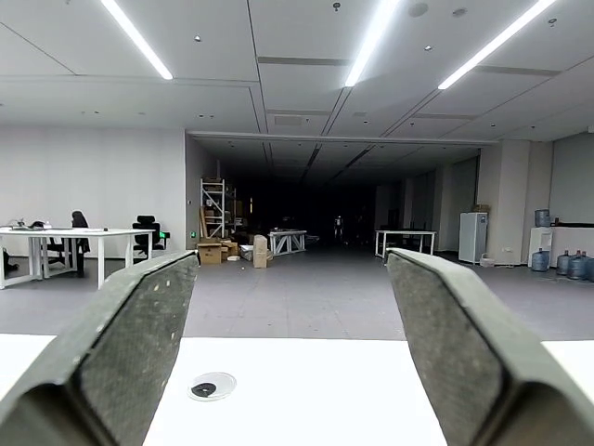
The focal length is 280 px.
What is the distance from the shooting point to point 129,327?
0.207ft

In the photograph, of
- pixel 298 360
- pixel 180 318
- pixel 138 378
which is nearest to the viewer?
pixel 138 378

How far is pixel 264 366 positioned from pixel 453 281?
0.37 meters

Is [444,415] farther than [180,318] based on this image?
No

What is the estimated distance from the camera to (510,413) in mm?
49

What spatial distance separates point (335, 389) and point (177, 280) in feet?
1.04

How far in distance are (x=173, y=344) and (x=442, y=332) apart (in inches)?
2.89

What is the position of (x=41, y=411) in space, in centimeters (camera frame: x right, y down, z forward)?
(-4.2, 2.8, 4.6)

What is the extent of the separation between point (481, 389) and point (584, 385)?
1.561ft

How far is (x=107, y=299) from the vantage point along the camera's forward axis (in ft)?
0.21

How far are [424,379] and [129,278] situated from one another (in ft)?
0.27

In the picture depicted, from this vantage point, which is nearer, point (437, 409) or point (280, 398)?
point (437, 409)

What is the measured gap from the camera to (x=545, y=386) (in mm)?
45

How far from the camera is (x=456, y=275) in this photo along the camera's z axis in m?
0.07

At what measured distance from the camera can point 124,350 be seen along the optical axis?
0.06m

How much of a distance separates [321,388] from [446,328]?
1.044ft

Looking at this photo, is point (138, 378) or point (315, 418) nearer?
point (138, 378)

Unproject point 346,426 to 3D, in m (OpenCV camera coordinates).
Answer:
(0.052, 0.185, 0.280)

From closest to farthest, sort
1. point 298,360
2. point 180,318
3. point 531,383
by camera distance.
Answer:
point 531,383 < point 180,318 < point 298,360

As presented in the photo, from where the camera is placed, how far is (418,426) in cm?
28.5

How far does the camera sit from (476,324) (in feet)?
0.19

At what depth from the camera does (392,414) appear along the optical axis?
30.1 cm

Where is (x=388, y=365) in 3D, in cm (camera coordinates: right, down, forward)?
(13.3, 17.6, 39.7)
